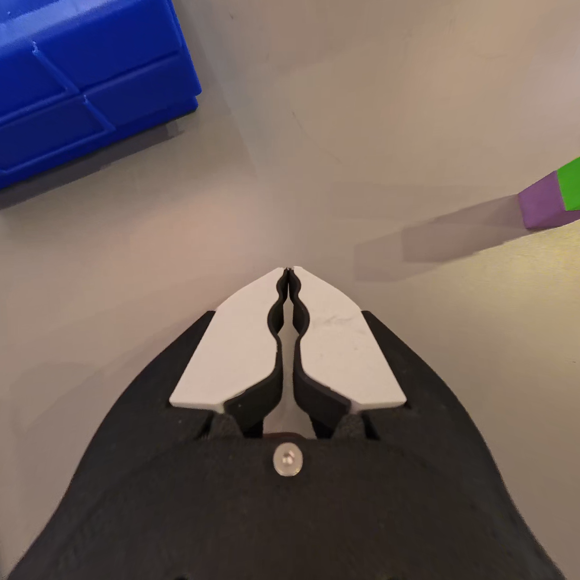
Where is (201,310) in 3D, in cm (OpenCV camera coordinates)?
(-6.0, 1.4, 16.7)

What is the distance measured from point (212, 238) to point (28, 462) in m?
0.187

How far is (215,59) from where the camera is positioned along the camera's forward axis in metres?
0.193

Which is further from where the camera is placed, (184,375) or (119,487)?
(184,375)

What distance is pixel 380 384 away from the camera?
0.222 ft

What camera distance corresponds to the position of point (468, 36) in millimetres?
186

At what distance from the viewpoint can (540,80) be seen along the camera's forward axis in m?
0.178

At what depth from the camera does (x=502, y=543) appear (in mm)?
40

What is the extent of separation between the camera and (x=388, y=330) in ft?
0.280

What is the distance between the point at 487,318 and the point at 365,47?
0.221 meters

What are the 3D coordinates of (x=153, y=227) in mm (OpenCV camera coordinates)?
(-99, -45, 176)

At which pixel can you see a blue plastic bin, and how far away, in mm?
(88, 88), 134 mm

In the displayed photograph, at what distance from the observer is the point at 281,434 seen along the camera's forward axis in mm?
153

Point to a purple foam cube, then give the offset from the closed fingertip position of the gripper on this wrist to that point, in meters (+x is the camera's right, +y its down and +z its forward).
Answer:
(538,205), offset (0.158, -0.043, 0.012)

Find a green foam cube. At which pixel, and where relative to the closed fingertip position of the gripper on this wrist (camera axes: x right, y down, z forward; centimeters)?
(569, 185), offset (15.6, -4.8, -0.7)

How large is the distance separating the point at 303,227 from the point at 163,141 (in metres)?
0.127

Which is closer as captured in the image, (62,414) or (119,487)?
(119,487)

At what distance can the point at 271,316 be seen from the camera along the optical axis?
94 millimetres

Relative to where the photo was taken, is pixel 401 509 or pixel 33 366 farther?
pixel 33 366

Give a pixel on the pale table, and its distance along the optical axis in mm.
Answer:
[314,141], 180 mm

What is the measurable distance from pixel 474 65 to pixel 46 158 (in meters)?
0.310
